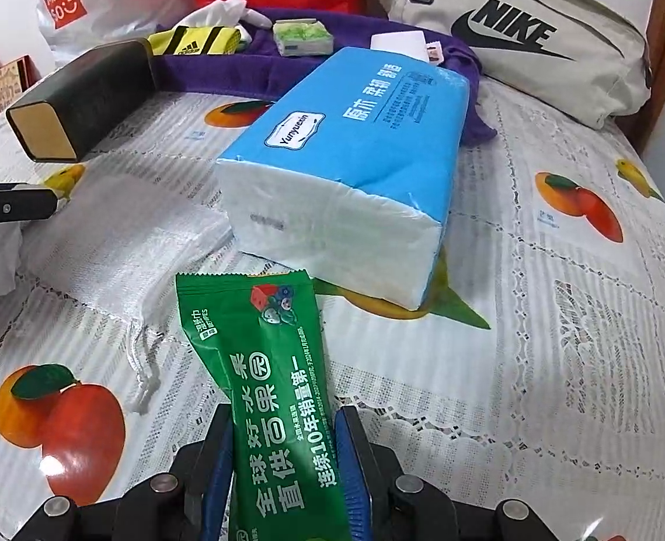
lens-to-spot at x=403, y=395 distance (millimeters): 129
the spot at x=97, y=522 depth value (millimeters): 51
Euclidean distance the spot at x=101, y=325 to the spot at x=286, y=236 (millimeters): 94
distance between the spot at x=403, y=395 and the spot at x=30, y=399 (millimeters): 166
camera range to the spot at x=236, y=111 (millimeters): 256
real distance the spot at x=236, y=111 to the spot at x=97, y=522 (millimeters): 274
